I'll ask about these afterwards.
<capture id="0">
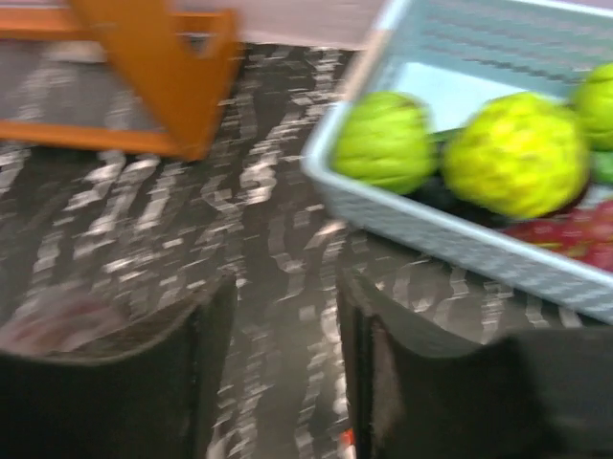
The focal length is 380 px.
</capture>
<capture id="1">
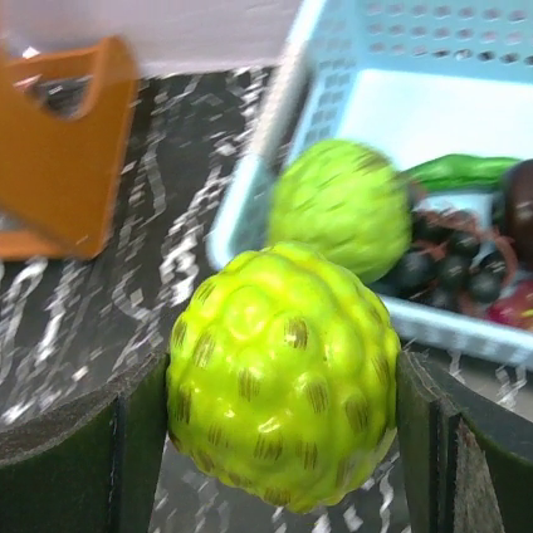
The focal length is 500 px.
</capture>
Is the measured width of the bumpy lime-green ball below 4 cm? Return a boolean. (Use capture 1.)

False

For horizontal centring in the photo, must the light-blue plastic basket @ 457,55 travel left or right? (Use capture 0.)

Left

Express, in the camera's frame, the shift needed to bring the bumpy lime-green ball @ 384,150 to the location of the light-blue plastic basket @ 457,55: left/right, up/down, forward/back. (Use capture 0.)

9.5 cm right, then 11.7 cm up, then 11.7 cm forward

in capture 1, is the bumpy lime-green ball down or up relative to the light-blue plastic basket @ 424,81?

Down

